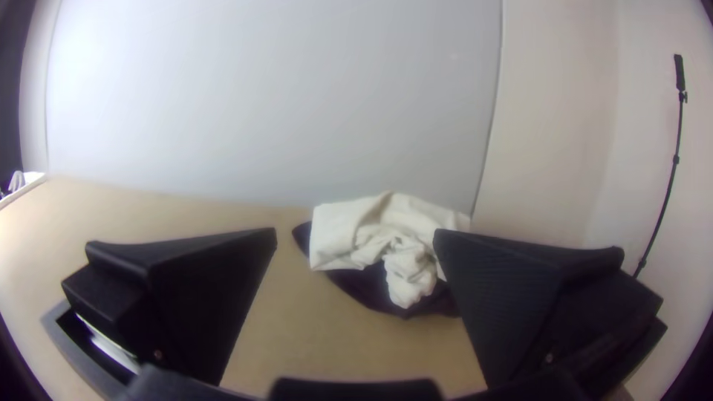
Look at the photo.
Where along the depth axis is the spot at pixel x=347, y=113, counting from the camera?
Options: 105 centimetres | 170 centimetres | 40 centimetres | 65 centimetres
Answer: 65 centimetres
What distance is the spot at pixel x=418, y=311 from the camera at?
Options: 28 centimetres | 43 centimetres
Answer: 28 centimetres
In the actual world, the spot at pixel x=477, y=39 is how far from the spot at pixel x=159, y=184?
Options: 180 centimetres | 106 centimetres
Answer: 106 centimetres
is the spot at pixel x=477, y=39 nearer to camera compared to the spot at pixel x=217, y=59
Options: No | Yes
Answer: No
